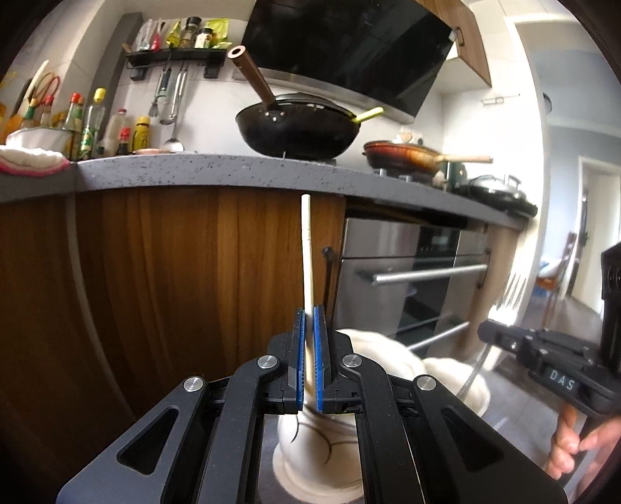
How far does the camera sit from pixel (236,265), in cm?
~36.2 cm.
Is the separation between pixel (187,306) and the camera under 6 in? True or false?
False.
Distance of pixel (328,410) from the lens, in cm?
~6.7 cm.
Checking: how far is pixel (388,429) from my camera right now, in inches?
~1.9 in.
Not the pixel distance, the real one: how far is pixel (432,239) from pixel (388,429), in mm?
~564 mm.
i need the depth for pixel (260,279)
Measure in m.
~0.384 m.
